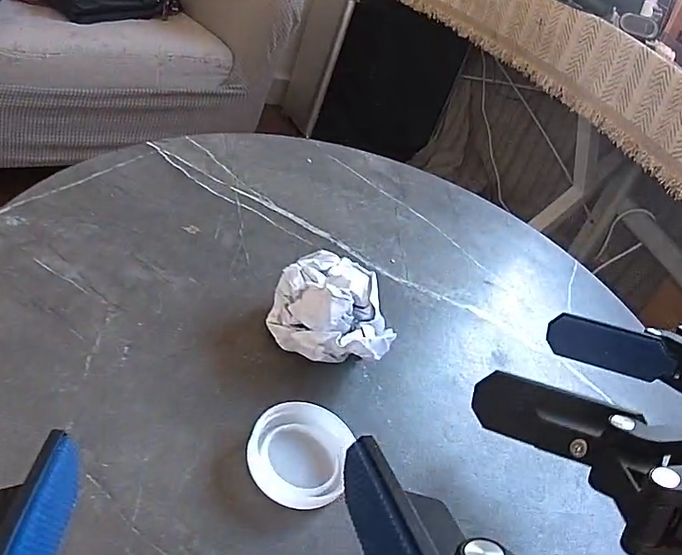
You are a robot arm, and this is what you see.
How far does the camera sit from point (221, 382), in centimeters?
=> ~20.5 cm.
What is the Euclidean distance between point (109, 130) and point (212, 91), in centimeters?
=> ~21.7 cm.
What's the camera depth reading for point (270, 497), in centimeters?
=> ~17.5 cm.
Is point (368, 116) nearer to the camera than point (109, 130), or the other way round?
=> Point (109, 130).
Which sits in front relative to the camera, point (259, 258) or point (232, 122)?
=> Point (259, 258).
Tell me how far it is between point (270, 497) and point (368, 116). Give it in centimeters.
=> ~159.5 cm.
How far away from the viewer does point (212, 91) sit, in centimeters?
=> ~100.5 cm.
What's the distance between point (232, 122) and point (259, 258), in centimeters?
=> ~88.8 cm.
